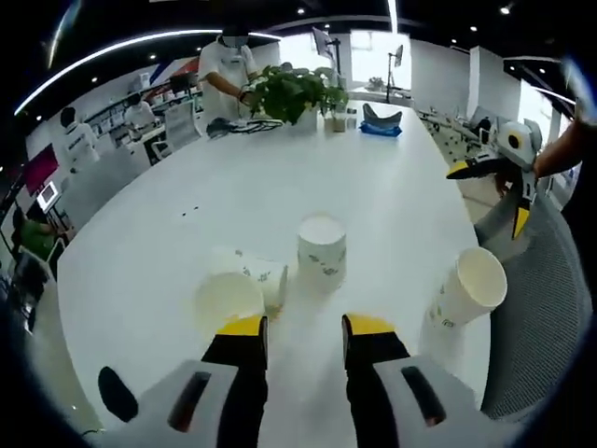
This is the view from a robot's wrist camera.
Query: Find the difference in distance from the camera, the point at x=201, y=160 versus the point at x=251, y=333. In millimetres, please.
Result: approx. 575mm
Query: How far would I have to move to get from the point at x=386, y=159 to the point at x=148, y=322 in a straight line? In millimetres, please.
Result: approx. 687mm
Query: What distance is the point at x=403, y=93 from the camera at? In millimetres, please.
Result: approx. 2570mm
Query: quick check: the point at x=446, y=345 or the point at x=148, y=322 closer to cam?
Result: the point at x=446, y=345
